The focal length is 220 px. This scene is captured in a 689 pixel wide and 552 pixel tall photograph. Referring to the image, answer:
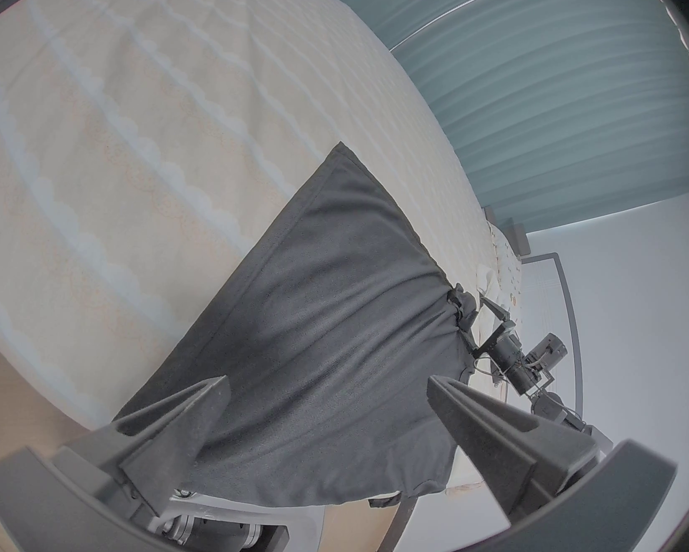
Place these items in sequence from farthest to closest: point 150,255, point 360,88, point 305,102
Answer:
point 360,88 → point 305,102 → point 150,255

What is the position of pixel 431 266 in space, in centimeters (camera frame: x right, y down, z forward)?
(15.9, -1.8, 38.6)

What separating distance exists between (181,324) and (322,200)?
0.566 ft

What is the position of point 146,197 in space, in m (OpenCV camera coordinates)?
(-0.130, -0.052, 0.104)

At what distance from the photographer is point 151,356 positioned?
96mm

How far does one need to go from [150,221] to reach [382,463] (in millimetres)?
346

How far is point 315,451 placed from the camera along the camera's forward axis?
161 mm

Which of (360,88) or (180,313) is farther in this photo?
(360,88)

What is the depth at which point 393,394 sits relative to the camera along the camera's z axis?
0.828 feet

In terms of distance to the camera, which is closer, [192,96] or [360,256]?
[192,96]

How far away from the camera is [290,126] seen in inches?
8.13

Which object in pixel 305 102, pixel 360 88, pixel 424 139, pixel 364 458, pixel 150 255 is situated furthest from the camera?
pixel 424 139

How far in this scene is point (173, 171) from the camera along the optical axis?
11.8 centimetres

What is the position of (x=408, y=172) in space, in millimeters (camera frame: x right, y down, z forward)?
(134, -212, 415)

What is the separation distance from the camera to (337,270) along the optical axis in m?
0.217

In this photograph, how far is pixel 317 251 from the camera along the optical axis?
203 mm

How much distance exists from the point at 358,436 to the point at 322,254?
0.196 metres

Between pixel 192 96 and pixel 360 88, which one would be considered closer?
pixel 192 96

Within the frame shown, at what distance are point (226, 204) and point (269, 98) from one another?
0.151 metres

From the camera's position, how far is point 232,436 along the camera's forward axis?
11.8 cm

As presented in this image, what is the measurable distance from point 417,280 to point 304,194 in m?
0.229

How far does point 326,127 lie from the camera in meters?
0.251

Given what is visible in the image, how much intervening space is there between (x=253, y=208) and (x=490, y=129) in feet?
5.464
